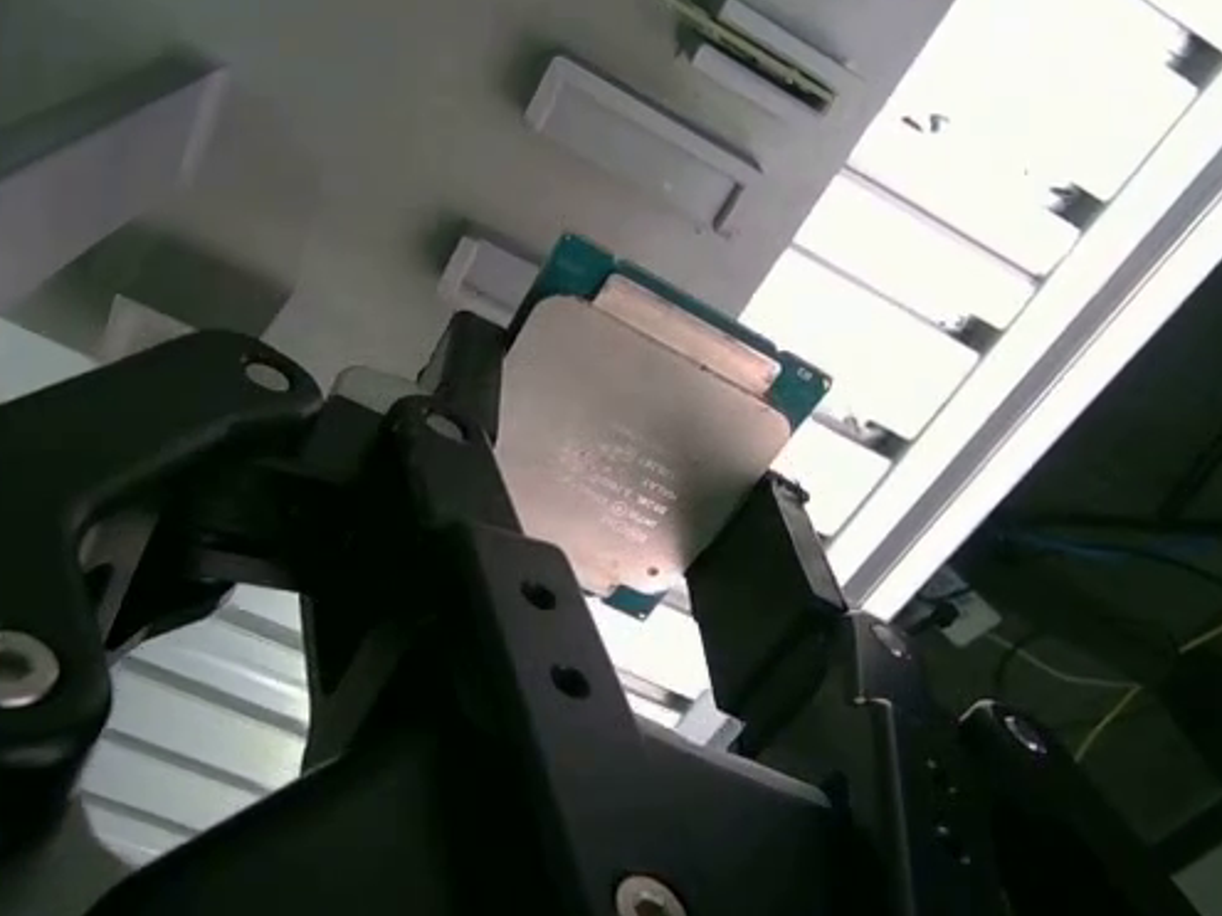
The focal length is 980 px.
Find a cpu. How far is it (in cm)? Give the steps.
Position in the image: (645, 450)
Opposite edges: (502, 364), (742, 502)
Apparent size = √((742 - 502)² + (502 - 364)²) = 277 px
Physical size ≈ 4.2 cm
Distance from the camera = focal length × physical size / apparent size = 980 × 4.2 / 277 = 14.9 cm
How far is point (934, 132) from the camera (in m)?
0.242
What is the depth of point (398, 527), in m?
0.097
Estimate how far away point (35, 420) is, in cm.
8.2
